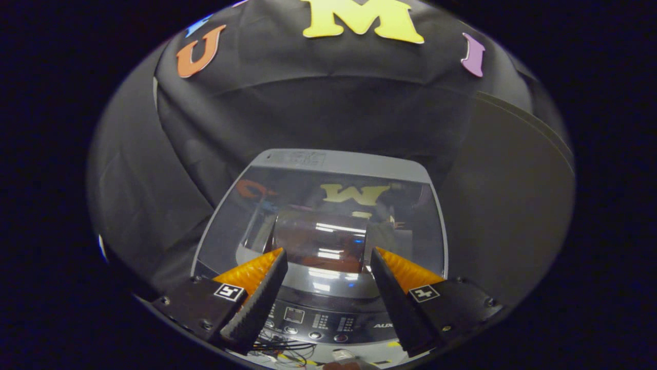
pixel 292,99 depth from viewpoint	32.3 centimeters.
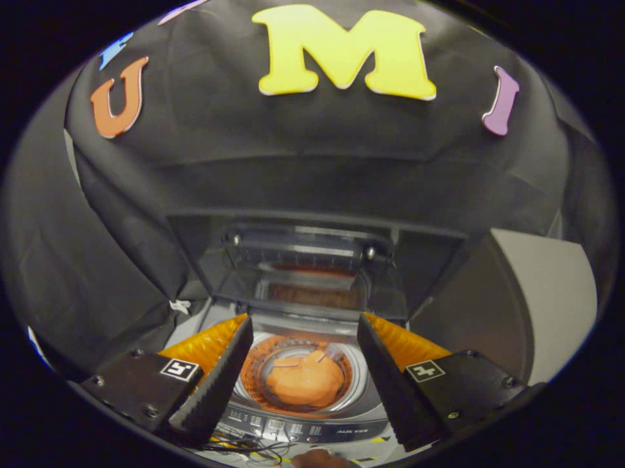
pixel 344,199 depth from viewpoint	51.2 centimeters.
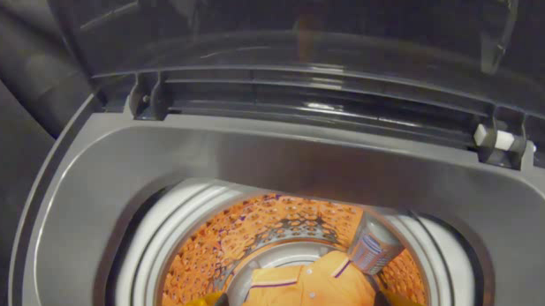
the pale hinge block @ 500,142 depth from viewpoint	10.7 centimeters.
